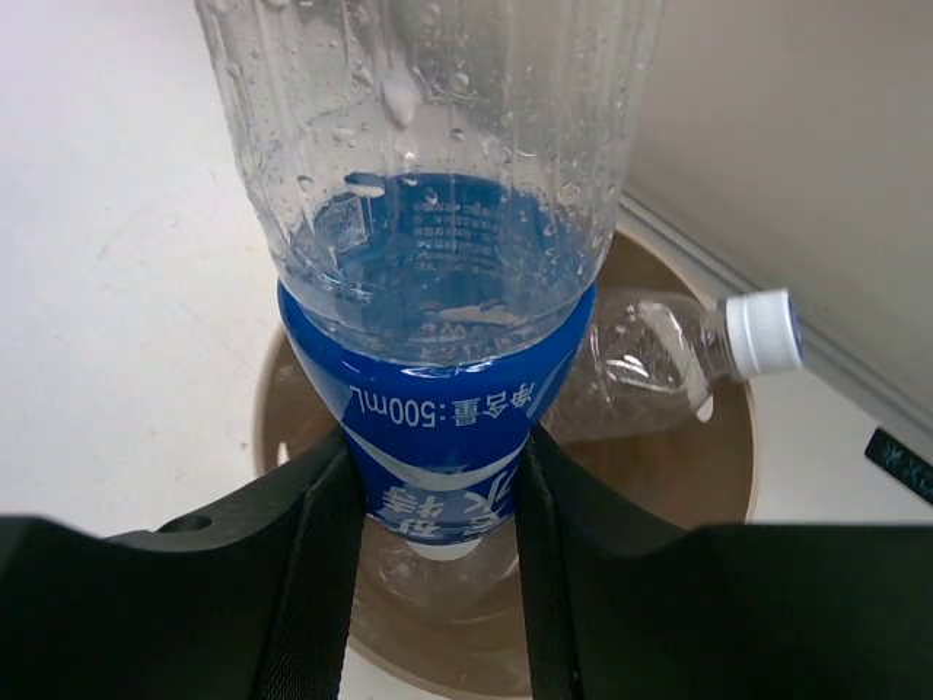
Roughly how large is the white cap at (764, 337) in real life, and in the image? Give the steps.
Physical size ≈ 2.7 cm
Edge pixels: (755, 293), (771, 371)
Apparent size = √((771 − 755)² + (371 − 293)²) = 80 px
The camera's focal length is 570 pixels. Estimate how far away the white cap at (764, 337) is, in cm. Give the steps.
Depth = focal length × physical size ÷ apparent size = 570 × 2.7 ÷ 80 = 19.2 cm
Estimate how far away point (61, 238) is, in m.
0.476
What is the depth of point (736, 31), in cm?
37.0
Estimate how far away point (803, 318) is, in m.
0.517
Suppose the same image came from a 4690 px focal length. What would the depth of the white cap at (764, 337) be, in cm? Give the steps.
Depth = focal length × physical size ÷ apparent size = 4690 × 2.7 ÷ 80 = 158.3 cm
